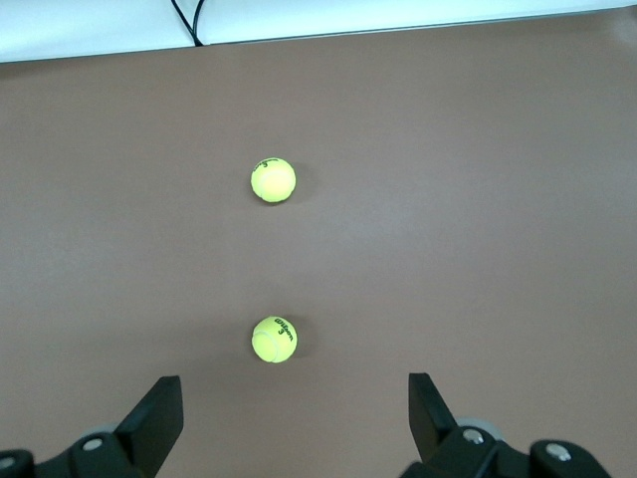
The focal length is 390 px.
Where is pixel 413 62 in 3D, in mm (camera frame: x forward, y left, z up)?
(638, -154, 297)

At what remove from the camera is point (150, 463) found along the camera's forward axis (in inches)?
4.78

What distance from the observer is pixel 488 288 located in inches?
24.56

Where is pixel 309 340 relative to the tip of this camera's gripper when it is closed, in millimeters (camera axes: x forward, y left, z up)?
(458, 9, -101)

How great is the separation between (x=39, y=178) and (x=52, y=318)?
23.1 centimetres

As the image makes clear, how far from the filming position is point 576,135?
24.91 inches

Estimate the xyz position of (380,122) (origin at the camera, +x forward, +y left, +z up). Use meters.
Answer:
(0.634, -0.098, 0.194)

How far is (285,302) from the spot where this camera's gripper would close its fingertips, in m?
0.464

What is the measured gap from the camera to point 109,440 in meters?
0.106

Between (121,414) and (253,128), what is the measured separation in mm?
511

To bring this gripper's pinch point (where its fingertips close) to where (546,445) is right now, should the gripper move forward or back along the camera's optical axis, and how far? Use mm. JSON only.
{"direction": "back", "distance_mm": 65}

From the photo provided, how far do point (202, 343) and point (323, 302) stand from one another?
0.207m

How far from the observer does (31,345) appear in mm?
622

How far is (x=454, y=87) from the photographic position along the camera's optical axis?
636mm

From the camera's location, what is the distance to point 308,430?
61.6 cm

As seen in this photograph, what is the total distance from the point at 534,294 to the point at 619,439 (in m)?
0.266

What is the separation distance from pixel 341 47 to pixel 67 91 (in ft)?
1.525

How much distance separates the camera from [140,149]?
63.3 cm

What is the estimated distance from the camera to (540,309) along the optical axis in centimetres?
62.2

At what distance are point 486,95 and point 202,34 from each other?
48.2cm

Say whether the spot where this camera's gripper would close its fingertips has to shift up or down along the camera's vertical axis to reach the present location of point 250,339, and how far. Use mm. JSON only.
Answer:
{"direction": "down", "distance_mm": 99}

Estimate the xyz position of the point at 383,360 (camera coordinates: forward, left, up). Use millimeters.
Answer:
(620, -101, -194)
